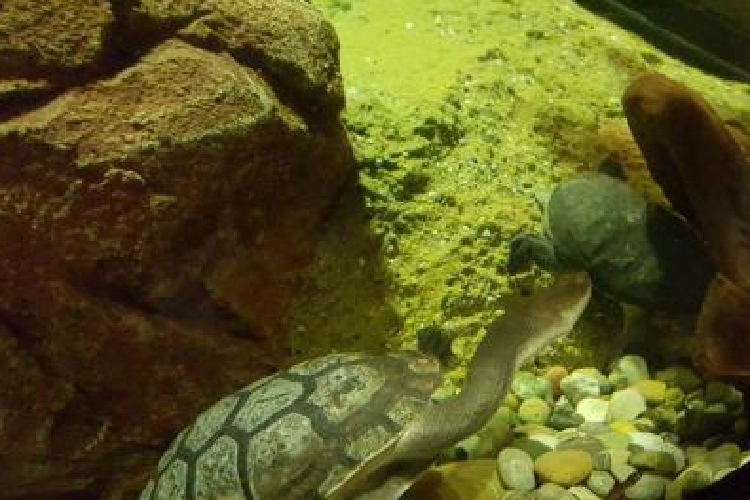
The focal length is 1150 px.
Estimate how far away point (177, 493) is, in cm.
67.6
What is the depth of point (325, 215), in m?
0.810
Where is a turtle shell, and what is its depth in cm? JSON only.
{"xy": [272, 464], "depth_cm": 69.5}
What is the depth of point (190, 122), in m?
0.677
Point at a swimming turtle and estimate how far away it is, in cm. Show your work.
Position in the image: (618, 246)
Endpoints: (543, 217), (711, 278)
Size in pixels = sqrt((711 - 543)**2 + (278 - 217)**2) = 179 px
Actual size ~ 12.9 cm
Depth = focal length * actual size / size in pixels = 1150 * 12.9 / 179 = 82.9 cm
